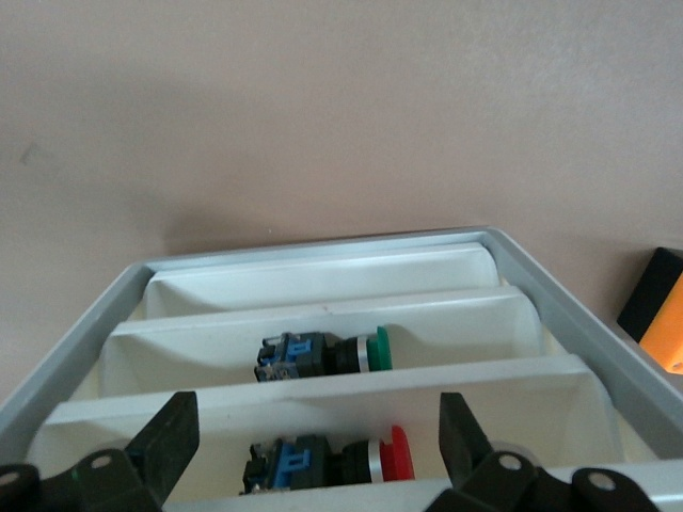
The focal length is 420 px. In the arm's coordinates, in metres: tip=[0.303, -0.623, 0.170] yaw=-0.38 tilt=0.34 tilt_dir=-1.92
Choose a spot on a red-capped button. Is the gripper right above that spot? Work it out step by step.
Red-capped button: pixel (331, 461)
Where the gripper would land: (318, 416)
Offset right in the picture ≈ 0.004 m
Offset up in the picture ≈ -0.040 m
Picture right, in the arm's axes = (cos(yaw), sin(yaw)) = (cos(-0.38), sin(-0.38)) = (0.929, -0.371)
Picture up, in the arm's axes = (-sin(yaw), cos(yaw)) = (0.371, 0.929)
Move = offset right * picture right + offset up * picture up = 0.004 * (0.929, -0.371) + (-0.040) * (0.371, 0.929) = (-0.011, -0.039) m
Goal = tip + move = (0.303, -0.623) + (-0.011, -0.039) = (0.292, -0.662) m
Distance to move = sqrt((-0.011)^2 + (-0.039)^2) = 0.041 m
Lined up (within 0.02 m)? 0.041 >= 0.02, so no
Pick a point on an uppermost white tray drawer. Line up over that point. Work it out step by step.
Uppermost white tray drawer: pixel (320, 280)
Where the gripper would land: (318, 416)
Offset right in the picture ≈ -0.005 m
Offset up in the picture ≈ -0.017 m, after correcting for the viewing angle (in raw pixels, the point is above the landing spot)
Picture right, in the arm's axes = (cos(yaw), sin(yaw)) = (cos(-0.38), sin(-0.38)) = (0.929, -0.371)
Picture up, in the arm's axes = (-sin(yaw), cos(yaw)) = (0.371, 0.929)
Move = offset right * picture right + offset up * picture up = -0.005 * (0.929, -0.371) + (-0.017) * (0.371, 0.929) = (-0.011, -0.014) m
Goal = tip + move = (0.303, -0.623) + (-0.011, -0.014) = (0.292, -0.637) m
Distance to move = sqrt((-0.011)^2 + (-0.014)^2) = 0.018 m
Lined up already (within 0.02 m)? 0.018 < 0.02, so yes
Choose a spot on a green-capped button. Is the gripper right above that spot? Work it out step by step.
Green-capped button: pixel (324, 355)
Where the gripper would land: (318, 416)
Offset right in the picture ≈ -0.001 m
Offset up in the picture ≈ -0.025 m, after correcting for the viewing angle (in raw pixels, the point is above the landing spot)
Picture right, in the arm's axes = (cos(yaw), sin(yaw)) = (cos(-0.38), sin(-0.38)) = (0.929, -0.371)
Picture up, in the arm's axes = (-sin(yaw), cos(yaw)) = (0.371, 0.929)
Move = offset right * picture right + offset up * picture up = -0.001 * (0.929, -0.371) + (-0.025) * (0.371, 0.929) = (-0.010, -0.023) m
Goal = tip + move = (0.303, -0.623) + (-0.010, -0.023) = (0.293, -0.646) m
Distance to move = sqrt((-0.010)^2 + (-0.023)^2) = 0.025 m
Lined up (within 0.02 m)? 0.025 >= 0.02, so no
